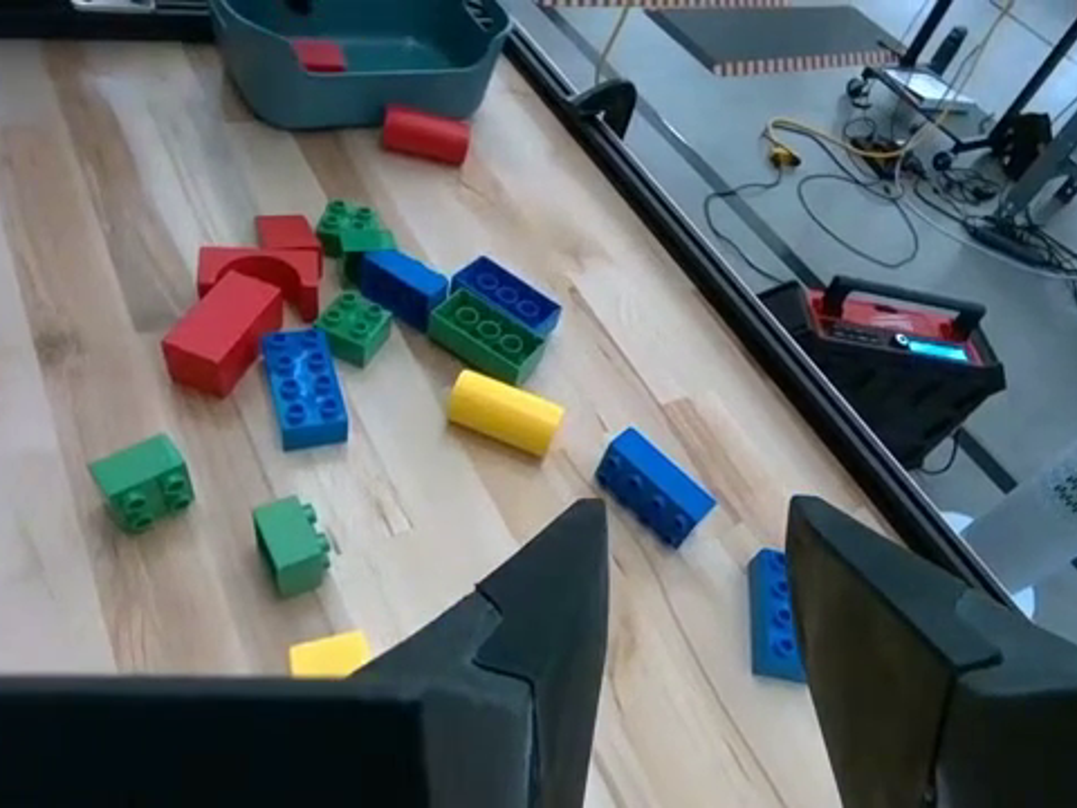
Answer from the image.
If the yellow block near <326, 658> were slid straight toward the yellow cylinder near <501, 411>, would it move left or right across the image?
Right
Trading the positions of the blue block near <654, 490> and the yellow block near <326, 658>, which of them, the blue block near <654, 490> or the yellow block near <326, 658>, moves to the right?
The yellow block
